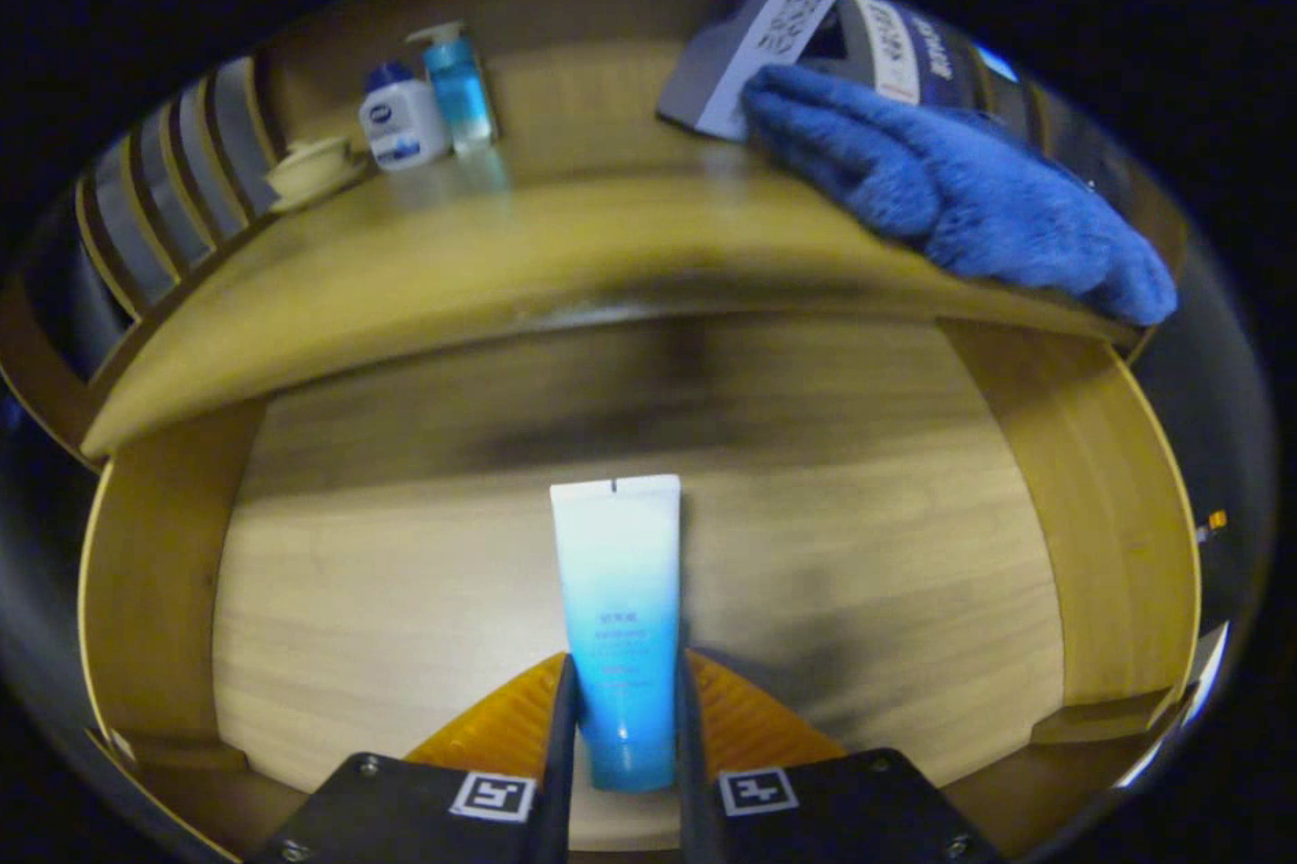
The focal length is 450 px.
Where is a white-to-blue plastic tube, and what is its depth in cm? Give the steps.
Position in the image: (619, 615)
Opposite edges: (568, 642), (680, 631)
Apparent size = sqrt((680 - 568)^2 + (642 - 631)^2) = 113 px
True size ≈ 3.4 cm
Depth = focal length * true size / apparent size = 450 * 3.4 / 113 = 13.5 cm
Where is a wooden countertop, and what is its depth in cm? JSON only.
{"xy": [562, 258], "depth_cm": 10.5}
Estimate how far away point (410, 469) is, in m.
0.202
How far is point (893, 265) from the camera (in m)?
0.099
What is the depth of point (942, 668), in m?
0.142
